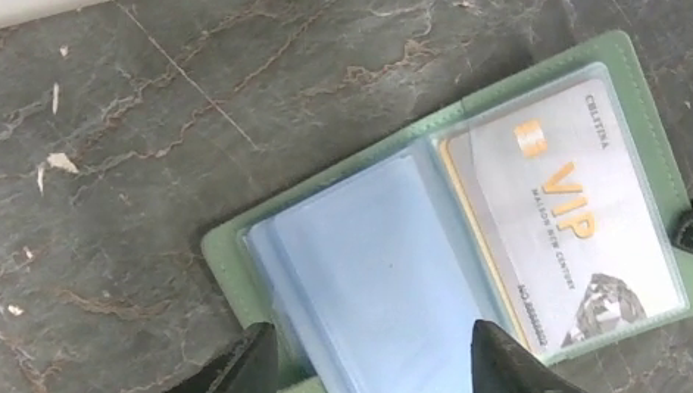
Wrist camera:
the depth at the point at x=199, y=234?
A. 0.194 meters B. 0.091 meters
A
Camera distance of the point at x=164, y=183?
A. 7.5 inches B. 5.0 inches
A
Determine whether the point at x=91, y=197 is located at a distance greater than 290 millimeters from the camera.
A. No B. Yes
A
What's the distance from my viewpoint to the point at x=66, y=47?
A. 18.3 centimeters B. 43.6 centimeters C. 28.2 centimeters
A
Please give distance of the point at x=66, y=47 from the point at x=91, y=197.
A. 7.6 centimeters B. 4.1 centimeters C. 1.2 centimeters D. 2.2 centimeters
B
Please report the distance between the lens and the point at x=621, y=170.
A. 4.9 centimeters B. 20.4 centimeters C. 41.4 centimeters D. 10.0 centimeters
B
